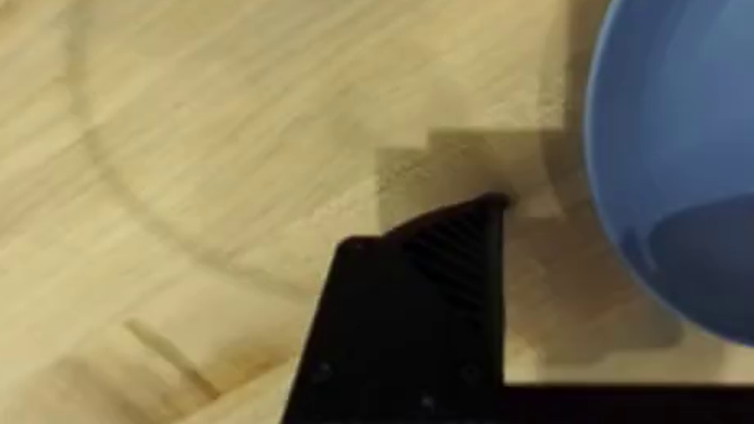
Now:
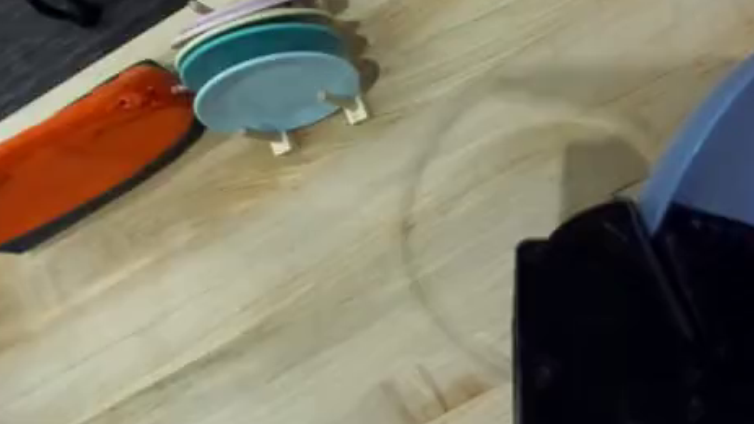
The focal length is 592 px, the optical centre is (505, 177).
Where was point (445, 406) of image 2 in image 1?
[209, 390]
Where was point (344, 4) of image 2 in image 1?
out of view
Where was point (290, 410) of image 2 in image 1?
out of view
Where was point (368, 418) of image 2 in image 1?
[53, 422]
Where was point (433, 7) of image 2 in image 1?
out of view
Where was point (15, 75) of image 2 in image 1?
out of view
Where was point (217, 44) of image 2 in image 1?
out of view
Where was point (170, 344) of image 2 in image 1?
out of view
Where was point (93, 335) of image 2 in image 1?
out of view
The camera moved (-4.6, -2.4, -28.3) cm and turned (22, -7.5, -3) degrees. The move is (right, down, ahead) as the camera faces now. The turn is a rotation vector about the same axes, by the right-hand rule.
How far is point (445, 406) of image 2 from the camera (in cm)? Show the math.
Same point in image 1: (209, 390)
Lens distortion: small
Corrected for the turn = (209, 390) rotated by (-22, 7.5, 3) degrees = (224, 660)
Disparity in y = 660 - 406 = 254 px
Pixels from centre = 660 - 177 = 483 px
Depth = (focal length * move down - pixels from centre * move ahead) / disparity = (592 * (-2.4) - 483 * (-28.3)) / 254 = (-1420.8 - (-13668.9)) / 254 = 12248.1 / 254 = 48.2 cm
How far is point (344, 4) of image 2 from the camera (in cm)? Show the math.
Same point in image 1: out of view, so can't triangulate
Depth ~ 50.1 cm
